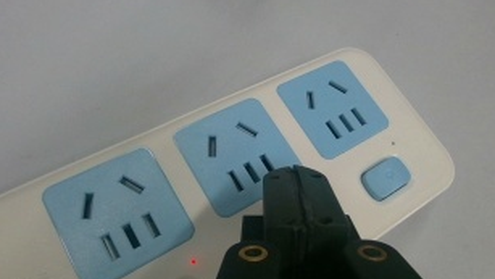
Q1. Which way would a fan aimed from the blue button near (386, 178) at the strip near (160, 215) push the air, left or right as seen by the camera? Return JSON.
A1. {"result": "left"}

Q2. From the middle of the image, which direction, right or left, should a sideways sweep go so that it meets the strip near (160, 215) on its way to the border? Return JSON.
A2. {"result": "left"}

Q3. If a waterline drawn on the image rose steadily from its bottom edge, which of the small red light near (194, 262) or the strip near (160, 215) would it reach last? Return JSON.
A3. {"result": "the strip"}

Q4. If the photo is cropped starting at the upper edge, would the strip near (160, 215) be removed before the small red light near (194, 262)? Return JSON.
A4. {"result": "yes"}

